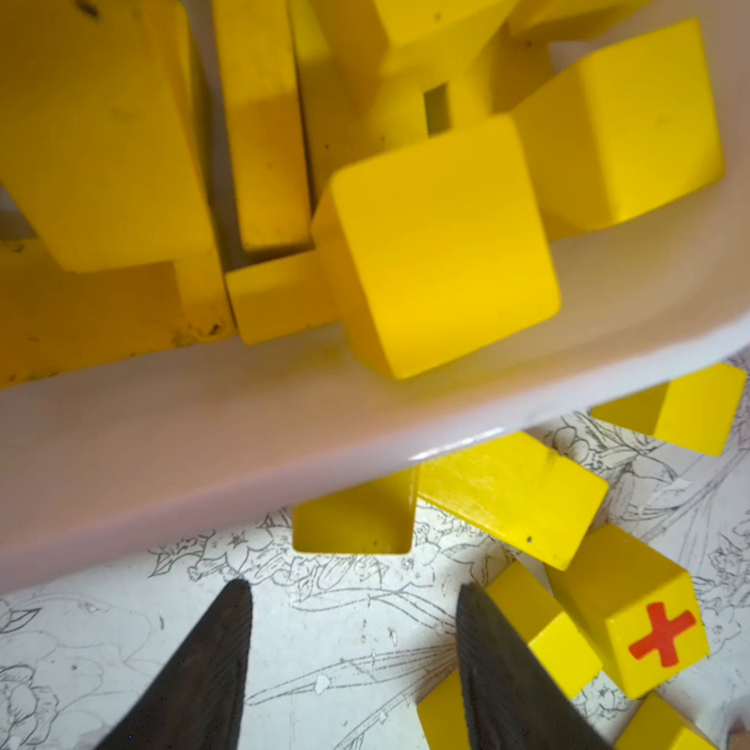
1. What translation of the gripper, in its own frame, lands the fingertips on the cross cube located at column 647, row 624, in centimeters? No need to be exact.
8 cm right, 3 cm down, 1 cm forward
